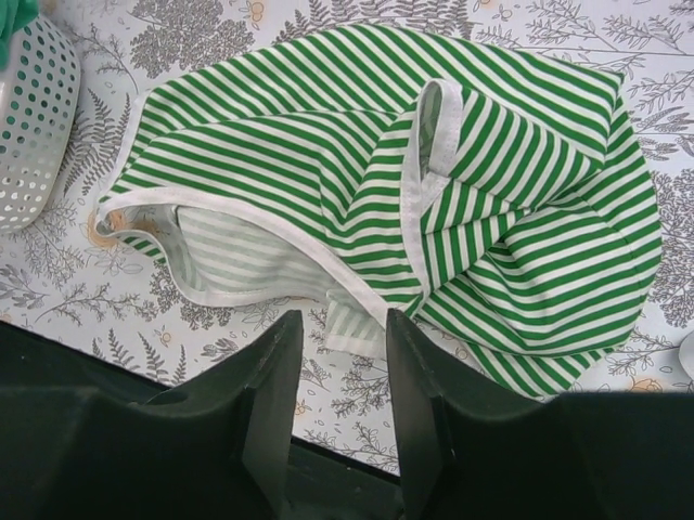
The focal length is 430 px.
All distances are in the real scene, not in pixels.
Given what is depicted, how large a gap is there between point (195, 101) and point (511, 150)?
0.224m

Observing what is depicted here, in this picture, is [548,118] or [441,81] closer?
[441,81]

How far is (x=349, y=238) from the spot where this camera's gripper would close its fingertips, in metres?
0.116

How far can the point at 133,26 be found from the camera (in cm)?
38.0

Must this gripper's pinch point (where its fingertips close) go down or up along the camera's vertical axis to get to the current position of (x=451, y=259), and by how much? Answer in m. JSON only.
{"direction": "up", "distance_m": 0.022}

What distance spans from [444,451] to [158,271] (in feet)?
1.142

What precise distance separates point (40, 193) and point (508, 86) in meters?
0.392

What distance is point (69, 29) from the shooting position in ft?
1.301

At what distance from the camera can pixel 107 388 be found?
1.202 feet

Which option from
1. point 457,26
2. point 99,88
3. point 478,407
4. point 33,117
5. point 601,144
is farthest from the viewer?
point 99,88

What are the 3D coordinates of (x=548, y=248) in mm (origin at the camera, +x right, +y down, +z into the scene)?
(118, -10, 250)

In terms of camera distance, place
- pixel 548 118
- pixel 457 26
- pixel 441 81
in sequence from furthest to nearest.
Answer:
pixel 457 26
pixel 548 118
pixel 441 81

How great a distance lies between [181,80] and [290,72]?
79 millimetres

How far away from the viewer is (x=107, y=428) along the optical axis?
37mm

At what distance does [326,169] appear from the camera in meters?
0.264

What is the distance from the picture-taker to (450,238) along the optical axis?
257 mm

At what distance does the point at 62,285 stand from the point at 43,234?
53 millimetres

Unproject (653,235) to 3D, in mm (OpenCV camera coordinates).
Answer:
(188, -18, 259)

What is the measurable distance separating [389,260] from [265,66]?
175 mm

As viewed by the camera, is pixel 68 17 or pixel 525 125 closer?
pixel 525 125

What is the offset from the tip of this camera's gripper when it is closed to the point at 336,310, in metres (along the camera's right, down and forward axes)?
(-0.006, 0.012, 0.138)

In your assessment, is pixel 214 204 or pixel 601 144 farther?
pixel 214 204

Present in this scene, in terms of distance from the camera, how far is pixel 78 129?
388 millimetres

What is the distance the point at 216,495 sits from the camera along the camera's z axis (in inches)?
2.46

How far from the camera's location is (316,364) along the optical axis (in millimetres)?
325

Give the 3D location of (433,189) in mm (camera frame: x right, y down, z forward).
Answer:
(49, -44, 246)

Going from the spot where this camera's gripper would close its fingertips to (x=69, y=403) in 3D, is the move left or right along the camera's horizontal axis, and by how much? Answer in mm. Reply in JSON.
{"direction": "left", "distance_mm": 21}
